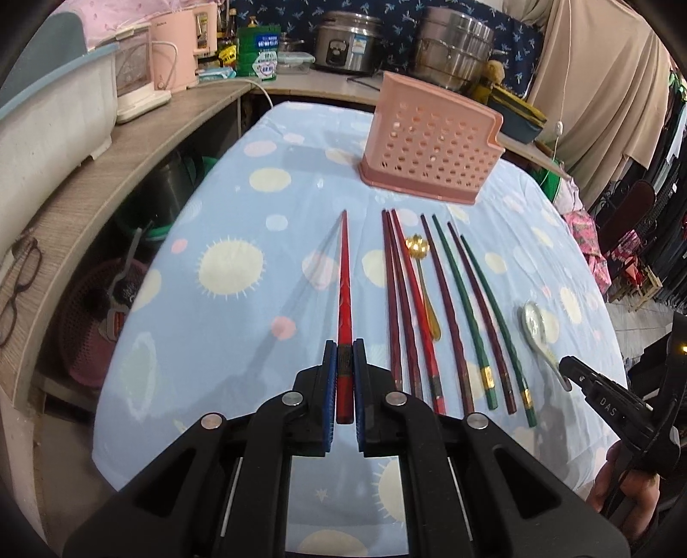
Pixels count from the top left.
Comparing how far the pink perforated holder @ (428, 145) and the point at (507, 402) are from the camera, the nearer is the point at (507, 402).
Looking through the camera, the small gold spoon @ (422, 284) is about 10.0 inches away.
Looking at the point at (199, 414) and the point at (278, 316), the one further back is the point at (278, 316).
Between the point at (455, 239) and the point at (191, 275), the one lying at greater depth is the point at (455, 239).
Of the point at (287, 296) and the point at (528, 181), the more remote from the camera is the point at (528, 181).
